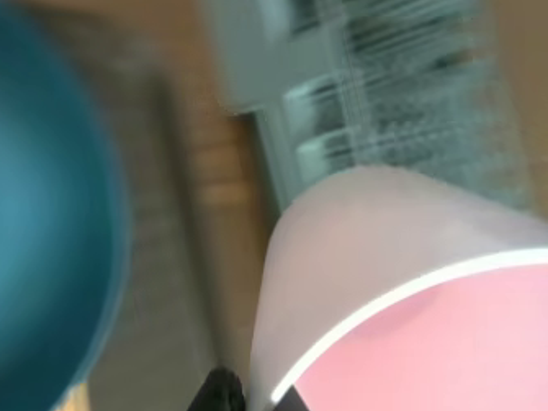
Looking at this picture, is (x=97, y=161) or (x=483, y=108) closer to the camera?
(x=97, y=161)

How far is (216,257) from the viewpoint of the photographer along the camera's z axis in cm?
38.6

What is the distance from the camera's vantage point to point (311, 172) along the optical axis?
1.281ft

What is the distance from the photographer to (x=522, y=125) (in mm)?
818

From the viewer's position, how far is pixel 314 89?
376mm

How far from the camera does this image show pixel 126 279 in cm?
31.0

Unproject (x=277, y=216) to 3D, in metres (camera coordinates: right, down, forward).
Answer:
(0.002, 0.009, 0.415)

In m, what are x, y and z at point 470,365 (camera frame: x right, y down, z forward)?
(0.049, 0.040, 0.137)

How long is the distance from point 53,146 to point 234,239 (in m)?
0.184

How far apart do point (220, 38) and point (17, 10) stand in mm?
164

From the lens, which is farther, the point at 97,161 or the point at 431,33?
the point at 431,33

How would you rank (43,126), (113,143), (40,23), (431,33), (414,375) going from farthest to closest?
(431,33) > (113,143) > (40,23) > (43,126) > (414,375)

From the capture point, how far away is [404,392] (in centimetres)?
14.0

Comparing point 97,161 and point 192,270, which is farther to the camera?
point 192,270

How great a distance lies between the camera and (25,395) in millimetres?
210

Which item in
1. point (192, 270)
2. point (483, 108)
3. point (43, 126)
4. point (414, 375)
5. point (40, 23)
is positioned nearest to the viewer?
point (414, 375)

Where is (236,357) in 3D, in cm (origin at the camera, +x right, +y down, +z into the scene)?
(-2.7, 10.8, 37.7)

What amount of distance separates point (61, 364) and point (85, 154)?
0.095m

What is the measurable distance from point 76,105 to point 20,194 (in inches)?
2.03

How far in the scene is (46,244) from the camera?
9.73 inches

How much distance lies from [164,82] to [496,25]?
63.7cm

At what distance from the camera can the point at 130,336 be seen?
30.5cm
